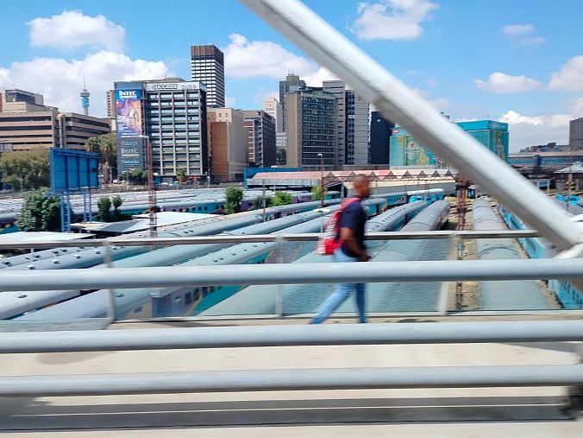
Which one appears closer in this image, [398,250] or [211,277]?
[211,277]

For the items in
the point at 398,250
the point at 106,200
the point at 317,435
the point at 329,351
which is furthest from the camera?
the point at 106,200

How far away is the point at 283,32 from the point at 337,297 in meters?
2.01

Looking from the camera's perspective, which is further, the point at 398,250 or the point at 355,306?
the point at 398,250

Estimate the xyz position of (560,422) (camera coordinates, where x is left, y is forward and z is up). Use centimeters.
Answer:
(-123, 246, -93)

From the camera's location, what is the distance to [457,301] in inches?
178

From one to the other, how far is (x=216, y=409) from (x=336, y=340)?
72 cm

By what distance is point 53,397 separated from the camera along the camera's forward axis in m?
2.74

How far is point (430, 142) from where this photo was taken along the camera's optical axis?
2619 millimetres

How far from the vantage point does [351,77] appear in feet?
8.39

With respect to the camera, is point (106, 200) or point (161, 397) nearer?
point (161, 397)

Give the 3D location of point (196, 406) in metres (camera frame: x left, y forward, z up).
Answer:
(0.47, 2.67, -0.93)

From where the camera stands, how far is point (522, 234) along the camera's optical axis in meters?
4.43

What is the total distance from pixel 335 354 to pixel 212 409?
3.21 feet

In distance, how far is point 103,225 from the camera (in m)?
39.5

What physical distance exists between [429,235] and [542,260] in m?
2.27

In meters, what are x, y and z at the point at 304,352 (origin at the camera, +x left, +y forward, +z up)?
(-0.08, 3.42, -0.85)

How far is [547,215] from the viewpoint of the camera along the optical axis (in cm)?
263

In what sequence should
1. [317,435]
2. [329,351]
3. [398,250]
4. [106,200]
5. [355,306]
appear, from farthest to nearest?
[106,200]
[398,250]
[355,306]
[329,351]
[317,435]

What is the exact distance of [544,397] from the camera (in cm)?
267

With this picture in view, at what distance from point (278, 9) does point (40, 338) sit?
6.08 ft

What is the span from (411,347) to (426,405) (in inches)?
32.2

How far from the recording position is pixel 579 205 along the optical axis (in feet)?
75.6
